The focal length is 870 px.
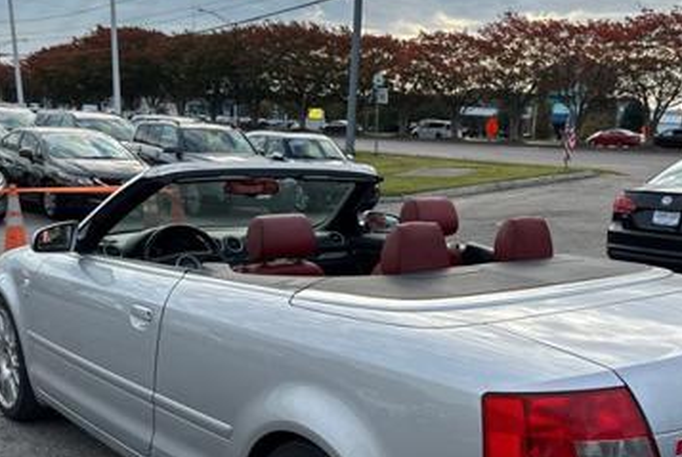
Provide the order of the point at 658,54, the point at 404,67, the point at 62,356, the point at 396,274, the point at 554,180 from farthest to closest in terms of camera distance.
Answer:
the point at 404,67 > the point at 658,54 > the point at 554,180 > the point at 62,356 > the point at 396,274

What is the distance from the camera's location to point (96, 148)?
15.8 m

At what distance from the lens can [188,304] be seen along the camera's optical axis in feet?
10.5

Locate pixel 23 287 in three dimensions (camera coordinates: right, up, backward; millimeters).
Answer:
(-1572, -304, -4559)

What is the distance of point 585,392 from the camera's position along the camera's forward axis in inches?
80.8

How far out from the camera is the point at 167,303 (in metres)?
3.31

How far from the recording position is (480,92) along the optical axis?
191 feet

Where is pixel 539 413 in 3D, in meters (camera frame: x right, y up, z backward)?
(0.48, -0.45, -2.04)

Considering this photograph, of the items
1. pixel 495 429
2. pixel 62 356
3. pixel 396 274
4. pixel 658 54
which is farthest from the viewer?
pixel 658 54

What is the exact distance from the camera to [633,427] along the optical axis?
204cm

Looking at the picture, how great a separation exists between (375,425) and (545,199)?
55.7 ft

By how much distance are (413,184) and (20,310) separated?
1636 centimetres

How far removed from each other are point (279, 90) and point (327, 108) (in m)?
10.4

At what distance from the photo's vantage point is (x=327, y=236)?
15.1ft

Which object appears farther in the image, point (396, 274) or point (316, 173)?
point (316, 173)

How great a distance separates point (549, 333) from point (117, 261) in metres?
2.17

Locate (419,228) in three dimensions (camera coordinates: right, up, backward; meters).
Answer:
(0.29, 0.00, -3.19)

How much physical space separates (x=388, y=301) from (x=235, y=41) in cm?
6182

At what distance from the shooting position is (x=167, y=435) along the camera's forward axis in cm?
328

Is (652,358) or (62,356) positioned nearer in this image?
(652,358)

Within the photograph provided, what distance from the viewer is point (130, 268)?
3734 millimetres

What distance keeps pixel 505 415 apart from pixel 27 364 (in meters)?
3.18

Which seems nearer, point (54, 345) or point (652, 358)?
point (652, 358)
